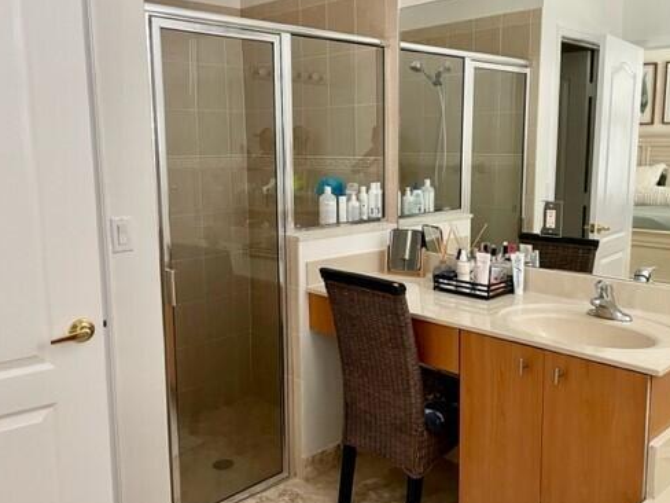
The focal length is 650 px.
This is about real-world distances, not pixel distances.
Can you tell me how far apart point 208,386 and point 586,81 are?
74.3 inches

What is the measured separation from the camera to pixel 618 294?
230cm

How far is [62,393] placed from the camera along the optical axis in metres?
1.89

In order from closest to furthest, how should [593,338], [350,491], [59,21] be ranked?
[59,21] → [593,338] → [350,491]

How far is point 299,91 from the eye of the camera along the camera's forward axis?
9.02 feet

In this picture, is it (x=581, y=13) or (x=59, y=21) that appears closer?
(x=59, y=21)

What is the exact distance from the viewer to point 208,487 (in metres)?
2.66

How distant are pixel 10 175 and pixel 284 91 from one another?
124cm

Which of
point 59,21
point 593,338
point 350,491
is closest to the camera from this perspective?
point 59,21

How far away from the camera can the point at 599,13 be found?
7.31 feet

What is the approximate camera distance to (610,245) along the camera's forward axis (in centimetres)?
233

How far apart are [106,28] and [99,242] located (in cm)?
67

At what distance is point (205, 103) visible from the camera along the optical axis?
2.57 meters

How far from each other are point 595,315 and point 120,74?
1756 millimetres

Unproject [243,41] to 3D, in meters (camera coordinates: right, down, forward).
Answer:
(-0.36, -0.82, 2.55)

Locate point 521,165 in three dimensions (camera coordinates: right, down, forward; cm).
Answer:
(73, -34, 256)

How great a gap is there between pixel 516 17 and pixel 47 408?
210cm

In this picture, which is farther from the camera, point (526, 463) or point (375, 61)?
point (375, 61)

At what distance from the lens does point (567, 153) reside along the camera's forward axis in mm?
2391

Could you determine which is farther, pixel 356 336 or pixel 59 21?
pixel 356 336

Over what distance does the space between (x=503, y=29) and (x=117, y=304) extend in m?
1.75

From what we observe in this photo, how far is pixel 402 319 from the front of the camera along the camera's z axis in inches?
86.9

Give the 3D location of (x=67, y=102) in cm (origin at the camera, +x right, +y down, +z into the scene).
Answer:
(-74, -42, 181)
